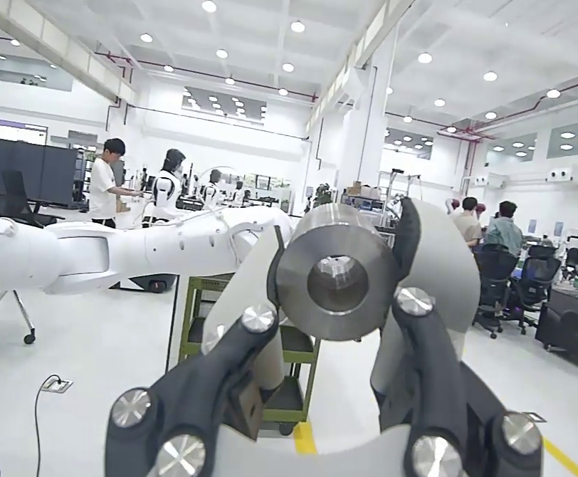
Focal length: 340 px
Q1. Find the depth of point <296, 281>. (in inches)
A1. Somewhere near 4.3 in.

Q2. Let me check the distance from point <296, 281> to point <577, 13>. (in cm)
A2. Roughly 447.7 cm in a straight line.

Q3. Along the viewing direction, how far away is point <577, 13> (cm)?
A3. The depth is 280.0 cm.

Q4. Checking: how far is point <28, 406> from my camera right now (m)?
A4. Looks like 1.697 m.

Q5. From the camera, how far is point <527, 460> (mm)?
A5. It's 59 mm away.

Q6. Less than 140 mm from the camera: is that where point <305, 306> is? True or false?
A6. True.

